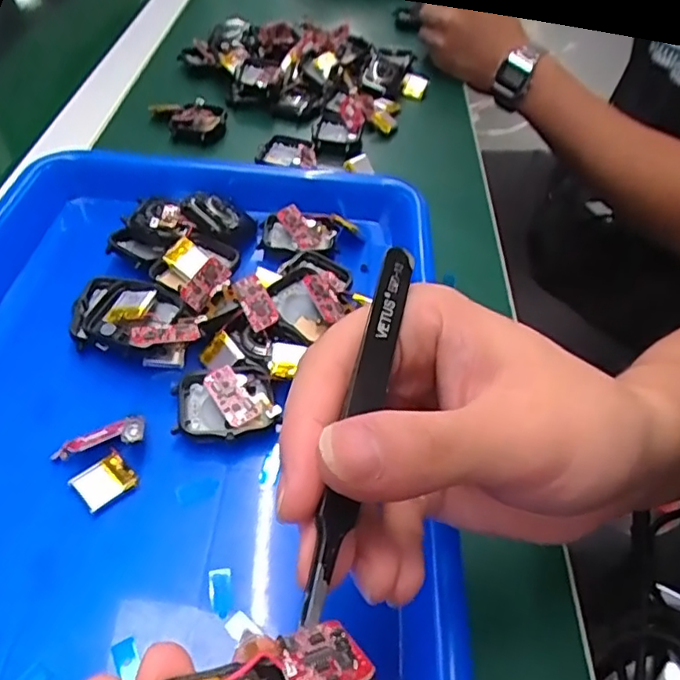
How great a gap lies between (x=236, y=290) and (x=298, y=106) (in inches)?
10.78

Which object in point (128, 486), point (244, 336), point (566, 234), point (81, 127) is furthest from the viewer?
point (566, 234)

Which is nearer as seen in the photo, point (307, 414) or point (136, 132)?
point (307, 414)

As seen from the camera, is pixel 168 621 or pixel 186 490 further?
pixel 186 490

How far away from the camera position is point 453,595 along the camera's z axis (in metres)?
0.202

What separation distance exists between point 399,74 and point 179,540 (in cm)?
46.8

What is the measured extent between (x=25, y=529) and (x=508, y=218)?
0.645 m

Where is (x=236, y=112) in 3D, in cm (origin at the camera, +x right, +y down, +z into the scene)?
(-8.9, -19.5, 51.1)

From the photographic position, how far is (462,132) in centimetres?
51.7

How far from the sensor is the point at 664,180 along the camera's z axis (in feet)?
1.803

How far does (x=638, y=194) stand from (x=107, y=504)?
0.537 meters

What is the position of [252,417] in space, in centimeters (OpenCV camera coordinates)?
(-4.0, 3.5, 27.0)

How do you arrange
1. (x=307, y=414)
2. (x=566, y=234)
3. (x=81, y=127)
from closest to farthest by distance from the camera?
(x=307, y=414), (x=81, y=127), (x=566, y=234)

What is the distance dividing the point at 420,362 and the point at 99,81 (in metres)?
0.477

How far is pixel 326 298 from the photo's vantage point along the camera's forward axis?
308mm

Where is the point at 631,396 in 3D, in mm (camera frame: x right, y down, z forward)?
(91, 18, 187)

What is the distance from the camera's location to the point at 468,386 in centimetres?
17.4

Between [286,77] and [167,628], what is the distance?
1.476 ft

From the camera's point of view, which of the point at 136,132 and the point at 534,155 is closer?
the point at 136,132

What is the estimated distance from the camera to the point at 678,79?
1.956ft

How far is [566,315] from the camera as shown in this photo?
0.640m

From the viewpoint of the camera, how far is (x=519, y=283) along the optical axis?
0.662 meters

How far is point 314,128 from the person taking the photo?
0.469 m
